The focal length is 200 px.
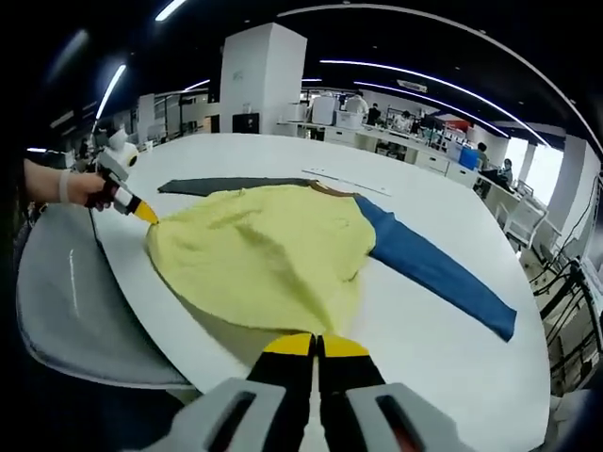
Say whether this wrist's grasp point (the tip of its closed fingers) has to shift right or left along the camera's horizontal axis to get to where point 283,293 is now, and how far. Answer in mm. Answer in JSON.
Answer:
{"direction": "left", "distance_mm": 44}

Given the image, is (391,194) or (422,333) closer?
(422,333)

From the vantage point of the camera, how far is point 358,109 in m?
2.128

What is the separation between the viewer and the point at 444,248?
335 millimetres

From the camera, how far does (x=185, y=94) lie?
3.633m

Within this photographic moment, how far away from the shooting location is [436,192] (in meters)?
0.619

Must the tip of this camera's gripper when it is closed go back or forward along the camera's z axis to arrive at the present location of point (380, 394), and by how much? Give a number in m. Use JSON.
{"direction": "back", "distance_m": 0.078}

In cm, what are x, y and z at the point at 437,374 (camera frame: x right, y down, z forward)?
(13.4, 14.4, 14.6)

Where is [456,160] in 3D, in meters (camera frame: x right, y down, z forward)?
(1.902, -1.067, 1.970)

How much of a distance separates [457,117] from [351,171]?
661.6cm

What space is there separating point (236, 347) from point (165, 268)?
0.159 metres

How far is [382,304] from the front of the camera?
224 mm

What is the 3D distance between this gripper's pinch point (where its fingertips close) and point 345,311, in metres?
0.085

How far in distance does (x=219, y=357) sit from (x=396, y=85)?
6986mm

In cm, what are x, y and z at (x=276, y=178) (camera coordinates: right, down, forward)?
(-10.1, -17.2, 52.2)

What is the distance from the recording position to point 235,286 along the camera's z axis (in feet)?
0.690

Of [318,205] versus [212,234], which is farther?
[318,205]

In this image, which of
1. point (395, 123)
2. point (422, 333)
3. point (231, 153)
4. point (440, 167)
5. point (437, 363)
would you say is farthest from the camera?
point (395, 123)

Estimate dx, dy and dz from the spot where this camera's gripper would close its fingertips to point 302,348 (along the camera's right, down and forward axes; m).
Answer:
(-0.016, -0.002, -0.041)

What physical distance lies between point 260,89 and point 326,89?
13.328ft

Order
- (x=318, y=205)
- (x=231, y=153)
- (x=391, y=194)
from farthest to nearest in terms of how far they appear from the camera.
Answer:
(x=231, y=153) > (x=391, y=194) > (x=318, y=205)

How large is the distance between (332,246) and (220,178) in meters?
0.414

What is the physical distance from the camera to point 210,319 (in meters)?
0.184

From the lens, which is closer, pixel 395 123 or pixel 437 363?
pixel 437 363

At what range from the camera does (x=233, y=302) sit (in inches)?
7.70

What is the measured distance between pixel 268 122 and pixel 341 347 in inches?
120.95

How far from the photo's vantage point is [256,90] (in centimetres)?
216.0
